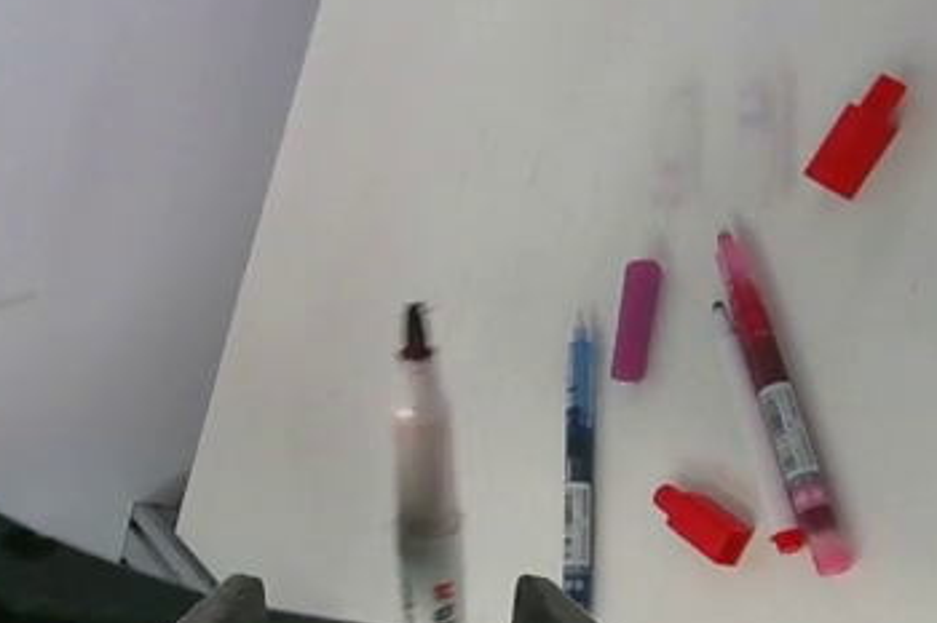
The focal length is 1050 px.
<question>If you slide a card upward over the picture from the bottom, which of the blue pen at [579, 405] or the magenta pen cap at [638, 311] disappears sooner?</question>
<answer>The blue pen.</answer>
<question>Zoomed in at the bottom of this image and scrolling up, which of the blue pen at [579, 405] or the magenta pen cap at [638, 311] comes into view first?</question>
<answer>The blue pen.</answer>
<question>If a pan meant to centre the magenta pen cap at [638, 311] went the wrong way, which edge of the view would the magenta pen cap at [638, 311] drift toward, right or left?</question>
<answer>Right.</answer>
